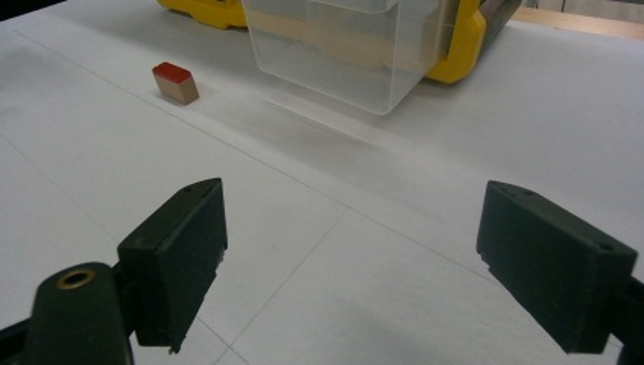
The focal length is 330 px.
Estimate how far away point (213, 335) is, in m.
0.150
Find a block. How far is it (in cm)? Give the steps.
Location: (176, 82)
Edge pixels: (166, 62), (187, 104)
Size in pixels = √((187 − 166)² + (104 − 62)²) = 47 px
Physical size ≈ 4.0 cm
Distance from the camera = focal length × physical size / size in pixels = 330 × 4.0 / 47 = 28.1 cm
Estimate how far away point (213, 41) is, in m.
0.351
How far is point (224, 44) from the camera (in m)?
0.344
